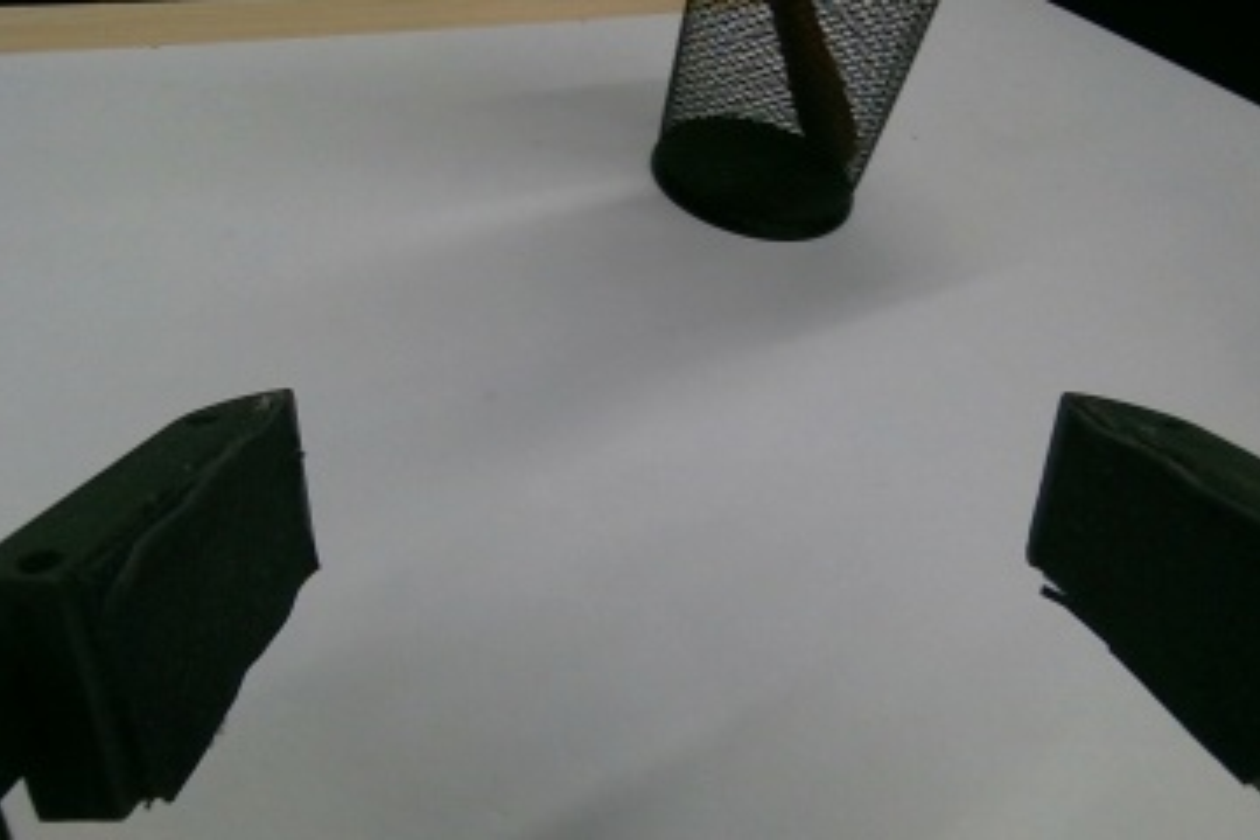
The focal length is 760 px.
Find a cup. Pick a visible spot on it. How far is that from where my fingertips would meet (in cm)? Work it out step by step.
Where the fingertips would meet: pixel (690, 433), depth ≈ 11.2 cm
Cup: pixel (757, 106), depth ≈ 25.2 cm
Forward = object depth - fingertip depth = 25.2 - 11.2 = 14.0 cm
Right of the fingertips ≈ 3.5 cm
Down from the fingertips ≈ -10.6 cm
Straight-line distance = √(forward² + right² + down²) = √(14.0² + 3.5² + (-10.6)²) = 17.9 cm
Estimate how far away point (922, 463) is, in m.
0.219
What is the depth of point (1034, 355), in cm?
26.4
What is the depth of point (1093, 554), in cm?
8.5
